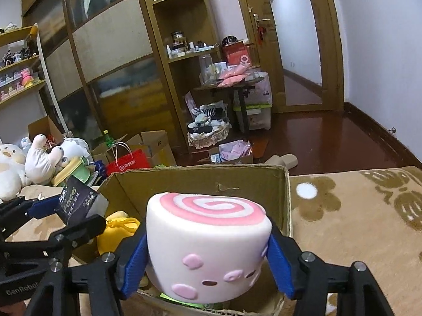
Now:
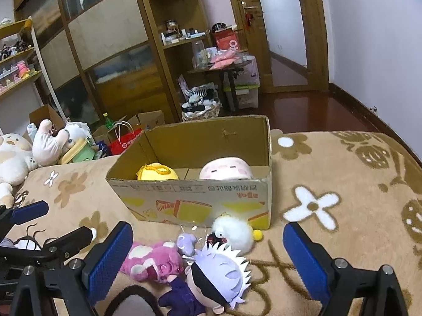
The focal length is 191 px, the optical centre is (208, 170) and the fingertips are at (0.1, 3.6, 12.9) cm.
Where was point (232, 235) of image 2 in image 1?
out of view
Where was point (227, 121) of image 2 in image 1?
[224, 171]
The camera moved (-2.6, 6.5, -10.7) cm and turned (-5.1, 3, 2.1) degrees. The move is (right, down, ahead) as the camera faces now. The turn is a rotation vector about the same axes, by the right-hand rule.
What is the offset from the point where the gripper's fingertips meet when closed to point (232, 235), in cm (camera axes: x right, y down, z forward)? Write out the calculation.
In image 1: out of view, so can't triangulate
Estimated depth ≈ 23.3 cm
Right of the camera ≈ 3.0 cm
Down from the camera ≈ 8.4 cm
From the fingertips = (right, down, depth) − fingertips = (3.0, 8.4, 23.3) − (0.1, 3.6, 12.9) = (2.9, 4.8, 10.4) cm
Between the fingers? no
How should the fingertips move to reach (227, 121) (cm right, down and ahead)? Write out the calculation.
In image 1: (224, 171)
Lens distortion: small
Without the rotation = (224, 171) rotated by (5.1, -3, -2.1) degrees = (214, 154)
Parallax in y = 154 − 121 = 33 px
Pixels from centre = 154 − 170 = -16 px
Depth = (focal length × move down − pixels from centre × move ahead) / parallax = (191 × 6.5 − (-16) × (-10.7)) / 33 = (1241.5 − 171.2) / 33 = 1070.3 / 33 = 32.4 cm
Right of the camera = (x − centre x) × depth / focal length = (227 − 208) × 32.4 / 191 = 3.2 cm
Down from the camera = (y − centre y) × depth / focal length = (121 − 170) × 32.4 / 191 = -8.3 cm
From the fingertips = (right, down, depth) − fingertips = (3.2, -8.3, 32.4) − (0.1, 3.6, 12.9) = (3.1, -11.9, 19.5) cm
Between the fingers? no
